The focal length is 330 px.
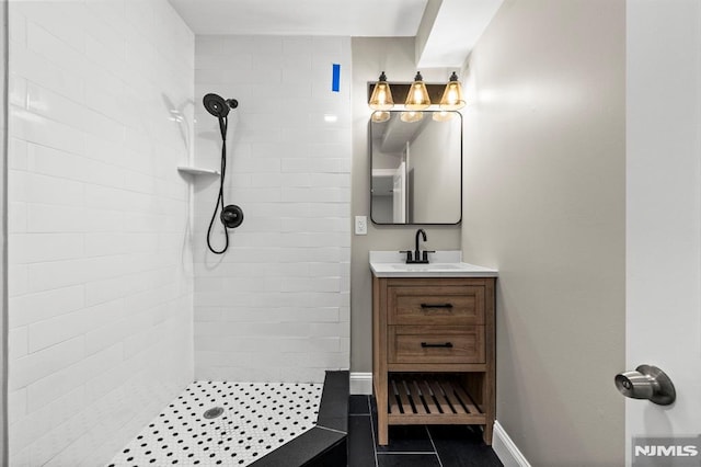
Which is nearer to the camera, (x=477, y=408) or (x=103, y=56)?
(x=103, y=56)

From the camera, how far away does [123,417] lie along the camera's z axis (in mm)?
1505

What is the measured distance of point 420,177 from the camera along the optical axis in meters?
2.21

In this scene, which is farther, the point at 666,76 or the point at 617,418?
the point at 617,418

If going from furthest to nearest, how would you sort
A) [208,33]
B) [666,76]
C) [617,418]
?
[208,33], [617,418], [666,76]

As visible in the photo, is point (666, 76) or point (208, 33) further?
point (208, 33)

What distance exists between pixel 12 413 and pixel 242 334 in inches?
47.9

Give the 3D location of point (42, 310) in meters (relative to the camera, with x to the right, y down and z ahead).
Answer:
(-1.05, 0.26, 1.12)

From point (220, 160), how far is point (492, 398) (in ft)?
6.98

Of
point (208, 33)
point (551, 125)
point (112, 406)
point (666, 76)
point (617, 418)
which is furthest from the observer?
point (208, 33)

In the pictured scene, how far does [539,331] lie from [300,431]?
118 centimetres

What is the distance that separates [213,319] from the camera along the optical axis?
2182 millimetres

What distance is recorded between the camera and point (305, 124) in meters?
2.19

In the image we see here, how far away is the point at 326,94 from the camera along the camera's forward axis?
2.19 meters

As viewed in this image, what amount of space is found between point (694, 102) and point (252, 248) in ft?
6.88

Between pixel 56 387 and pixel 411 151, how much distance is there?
210cm

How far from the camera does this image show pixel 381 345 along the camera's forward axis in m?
1.68

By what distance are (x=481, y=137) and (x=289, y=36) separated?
1.41 metres

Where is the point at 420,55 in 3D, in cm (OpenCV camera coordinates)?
(44, -114, 209)

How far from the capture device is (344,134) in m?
2.20

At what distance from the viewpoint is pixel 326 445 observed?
4.66 ft

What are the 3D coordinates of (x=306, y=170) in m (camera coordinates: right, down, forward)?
(-0.30, -0.42, 2.19)

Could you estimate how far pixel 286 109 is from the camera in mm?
2186
